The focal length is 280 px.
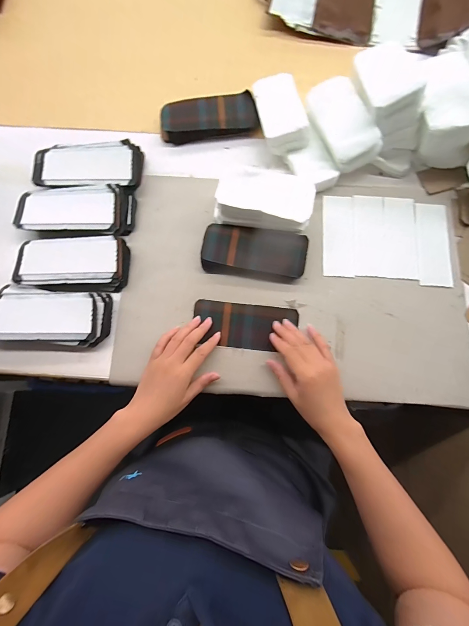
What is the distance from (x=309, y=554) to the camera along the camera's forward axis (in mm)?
220

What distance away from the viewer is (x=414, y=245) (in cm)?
45.6

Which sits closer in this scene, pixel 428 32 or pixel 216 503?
pixel 216 503

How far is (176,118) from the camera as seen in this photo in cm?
49.0

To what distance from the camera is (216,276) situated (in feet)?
1.486

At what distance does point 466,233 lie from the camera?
0.458 metres

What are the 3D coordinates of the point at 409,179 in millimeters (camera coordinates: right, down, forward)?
(311, -237, 489)

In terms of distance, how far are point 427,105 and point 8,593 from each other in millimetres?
724

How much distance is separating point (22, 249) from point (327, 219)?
0.503m

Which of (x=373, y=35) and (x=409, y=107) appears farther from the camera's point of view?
(x=373, y=35)

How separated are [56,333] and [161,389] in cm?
18.3

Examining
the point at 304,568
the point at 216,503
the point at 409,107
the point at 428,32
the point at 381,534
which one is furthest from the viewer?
the point at 428,32

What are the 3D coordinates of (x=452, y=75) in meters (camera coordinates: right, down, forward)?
(0.332, -0.361, 0.419)

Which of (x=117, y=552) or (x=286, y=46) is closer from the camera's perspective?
(x=117, y=552)

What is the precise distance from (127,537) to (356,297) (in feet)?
1.353

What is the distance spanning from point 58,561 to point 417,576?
35.2cm

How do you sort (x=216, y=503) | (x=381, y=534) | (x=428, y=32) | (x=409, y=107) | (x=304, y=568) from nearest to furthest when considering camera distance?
(x=304, y=568)
(x=216, y=503)
(x=381, y=534)
(x=409, y=107)
(x=428, y=32)

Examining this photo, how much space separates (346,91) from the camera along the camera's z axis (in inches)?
17.81

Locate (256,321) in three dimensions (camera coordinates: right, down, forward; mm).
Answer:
(35, 13, 433)

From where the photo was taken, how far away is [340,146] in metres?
0.441

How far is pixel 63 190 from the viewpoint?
0.468 metres

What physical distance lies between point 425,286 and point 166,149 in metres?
0.513

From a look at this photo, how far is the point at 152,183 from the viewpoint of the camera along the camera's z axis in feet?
1.624
